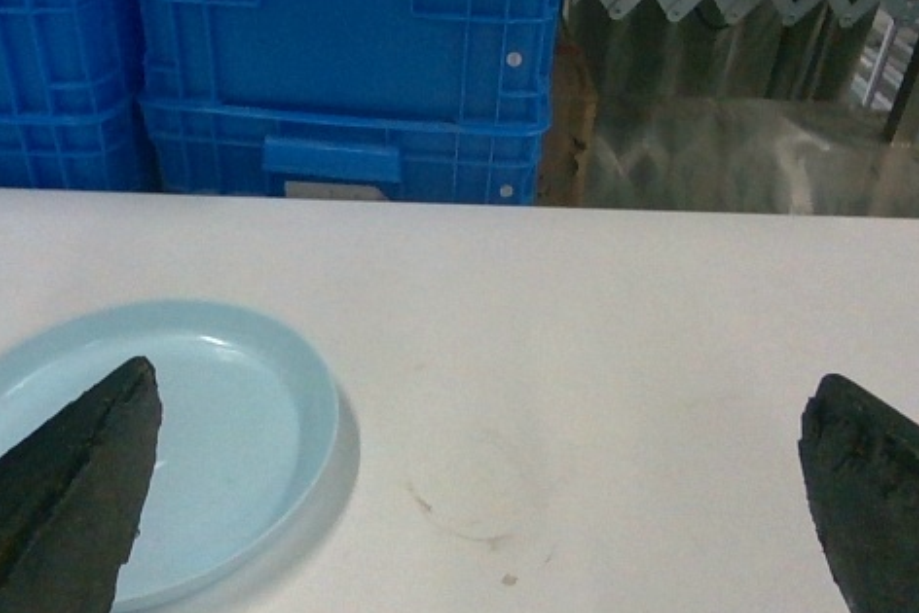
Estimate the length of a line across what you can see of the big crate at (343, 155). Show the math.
Actual size ≈ 29.9 cm
Edges: (154, 145), (535, 166)
Size in the image = √((535 − 154)² + (166 − 145)²) = 382 px
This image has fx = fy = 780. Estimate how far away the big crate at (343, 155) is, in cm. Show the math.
Depth = focal length × actual size ÷ size in the image = 780 × 29.9 ÷ 382 = 61.1 cm
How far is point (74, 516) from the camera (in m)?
0.078
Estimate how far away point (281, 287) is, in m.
0.486
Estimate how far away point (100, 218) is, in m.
0.544
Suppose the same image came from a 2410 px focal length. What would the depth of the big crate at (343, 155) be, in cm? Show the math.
Depth = focal length × actual size ÷ size in the image = 2410 × 29.9 ÷ 382 = 188.6 cm
